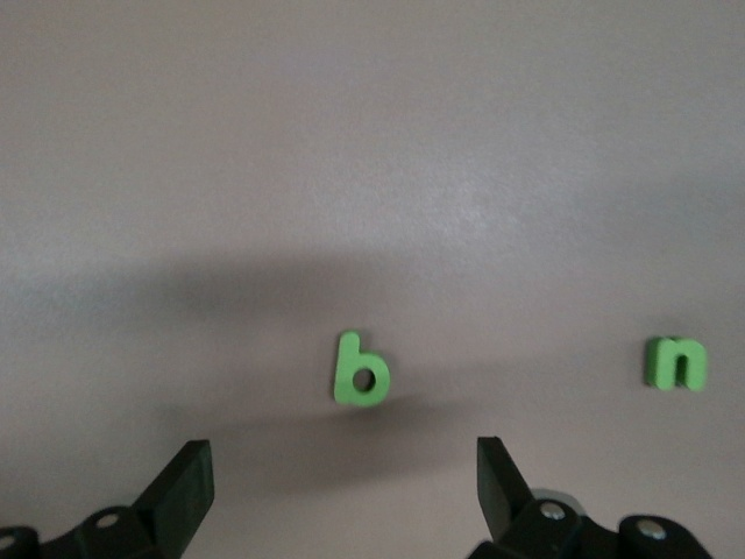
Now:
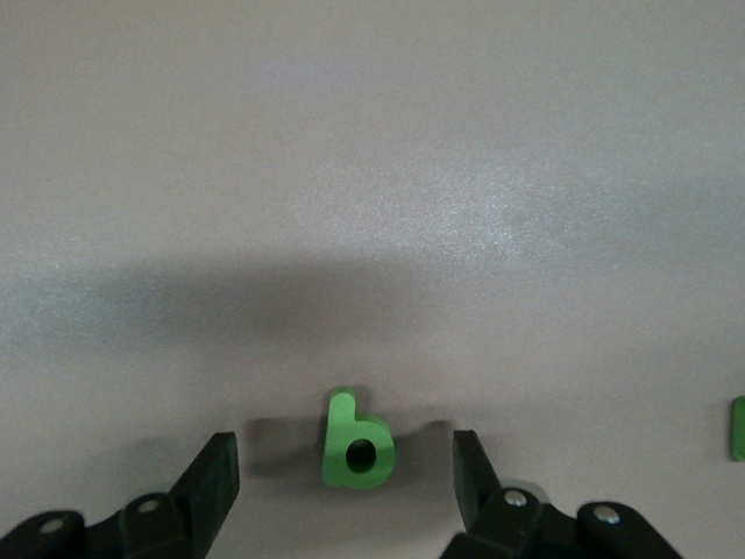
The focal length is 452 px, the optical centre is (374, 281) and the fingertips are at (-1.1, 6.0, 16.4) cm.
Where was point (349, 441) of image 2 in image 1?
[355, 369]
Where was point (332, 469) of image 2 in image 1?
[341, 391]
